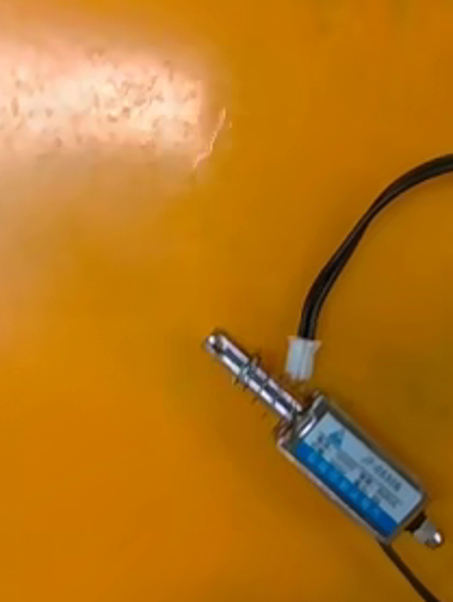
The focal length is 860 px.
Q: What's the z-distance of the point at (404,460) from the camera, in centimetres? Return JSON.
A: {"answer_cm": 17.6}
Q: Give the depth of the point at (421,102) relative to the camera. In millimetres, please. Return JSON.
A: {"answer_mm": 173}
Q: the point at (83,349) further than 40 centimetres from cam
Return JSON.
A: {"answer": false}
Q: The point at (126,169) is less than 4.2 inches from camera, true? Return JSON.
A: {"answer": false}
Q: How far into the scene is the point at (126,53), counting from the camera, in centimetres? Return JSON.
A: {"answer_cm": 17.3}
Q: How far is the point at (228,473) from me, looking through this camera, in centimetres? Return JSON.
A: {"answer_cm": 17.7}
